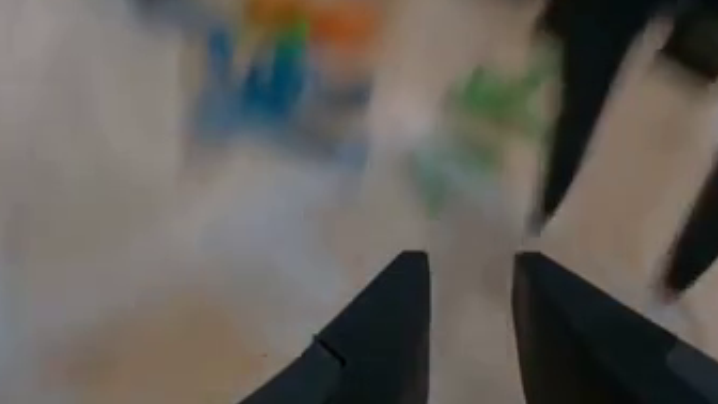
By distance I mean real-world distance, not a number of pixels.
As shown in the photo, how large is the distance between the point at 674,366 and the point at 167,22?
0.351 meters

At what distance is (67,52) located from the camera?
12.79 inches

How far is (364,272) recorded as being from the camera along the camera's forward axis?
265mm

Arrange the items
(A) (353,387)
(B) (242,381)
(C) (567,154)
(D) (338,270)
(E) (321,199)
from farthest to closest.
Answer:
(E) (321,199)
(D) (338,270)
(B) (242,381)
(C) (567,154)
(A) (353,387)

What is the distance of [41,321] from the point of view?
212 millimetres

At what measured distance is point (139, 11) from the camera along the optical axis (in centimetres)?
37.3

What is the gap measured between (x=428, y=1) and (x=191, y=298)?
34.6 centimetres

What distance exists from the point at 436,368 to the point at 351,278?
0.047 m

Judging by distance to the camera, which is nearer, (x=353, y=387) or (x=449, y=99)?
(x=353, y=387)

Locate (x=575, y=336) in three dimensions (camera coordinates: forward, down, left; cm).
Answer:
(7.7, 1.5, -2.4)

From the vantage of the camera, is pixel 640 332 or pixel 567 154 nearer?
pixel 640 332

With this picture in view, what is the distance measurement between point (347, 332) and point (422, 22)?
41.9 cm

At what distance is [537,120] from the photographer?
406mm

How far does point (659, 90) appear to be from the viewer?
50.4cm

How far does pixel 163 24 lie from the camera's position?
1.214ft

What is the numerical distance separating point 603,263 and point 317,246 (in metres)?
0.136

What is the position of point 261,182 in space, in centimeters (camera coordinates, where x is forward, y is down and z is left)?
(29.0, -0.8, 4.0)

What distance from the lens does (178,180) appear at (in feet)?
0.908

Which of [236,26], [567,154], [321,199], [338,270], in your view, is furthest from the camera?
[236,26]

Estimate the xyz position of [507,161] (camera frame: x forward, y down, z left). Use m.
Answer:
(0.360, -0.022, -0.079)

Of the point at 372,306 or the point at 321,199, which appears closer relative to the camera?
the point at 372,306

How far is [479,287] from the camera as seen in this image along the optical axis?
277mm

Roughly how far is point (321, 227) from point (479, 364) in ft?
0.268
